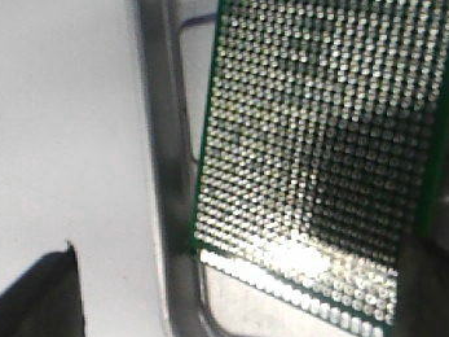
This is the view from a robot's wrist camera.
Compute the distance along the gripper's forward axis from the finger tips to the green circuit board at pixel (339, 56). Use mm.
Estimated 33 mm.
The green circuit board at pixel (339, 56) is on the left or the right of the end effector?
I'd say right.
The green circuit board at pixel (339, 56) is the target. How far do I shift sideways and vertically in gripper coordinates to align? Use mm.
Move the gripper 21 mm right and 36 mm up.
